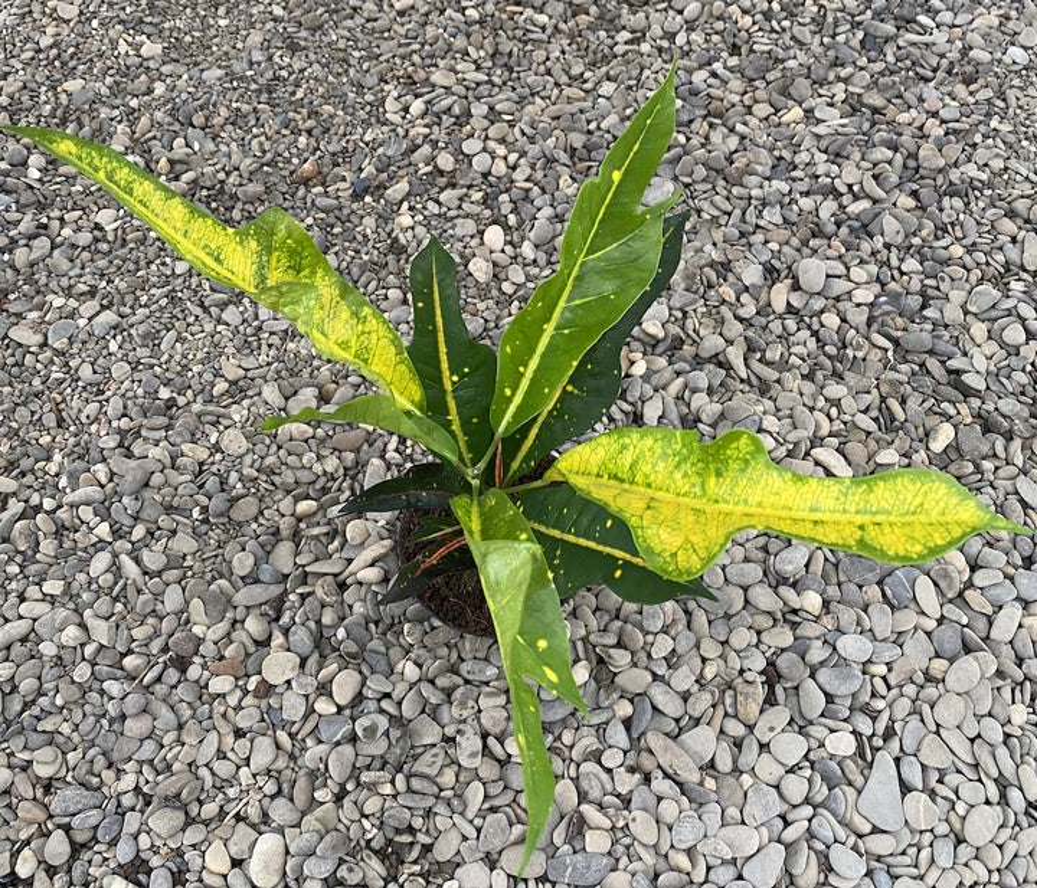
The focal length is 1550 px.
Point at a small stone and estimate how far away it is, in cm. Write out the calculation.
Position in the image: (882, 795)
Edge pixels: (880, 750), (886, 831)
Apparent size = sqrt((886 - 880)^2 + (831 - 750)^2) = 81 px
True size ≈ 4.6 cm
Distance = focal length * true size / apparent size = 1550 * 4.6 / 81 = 88.0 cm
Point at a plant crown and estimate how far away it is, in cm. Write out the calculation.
Position in the image: (533, 412)
Edge pixels: (15, 131), (929, 556)
Apparent size = sqrt((929 - 15)^2 + (556 - 131)^2) = 1008 px
True size ≈ 46.7 cm
Distance = focal length * true size / apparent size = 1550 * 46.7 / 1008 = 71.8 cm
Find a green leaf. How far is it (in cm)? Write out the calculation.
Position in the image: (761, 498)
Edge pixels: (545, 477), (1024, 528)
Apparent size = sqrt((1024 - 545)^2 + (528 - 477)^2) = 482 px
True size ≈ 19.5 cm
Distance = focal length * true size / apparent size = 1550 * 19.5 / 482 = 62.7 cm
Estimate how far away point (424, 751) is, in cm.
88.4
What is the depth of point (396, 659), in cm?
91.2
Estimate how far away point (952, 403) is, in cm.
102.2
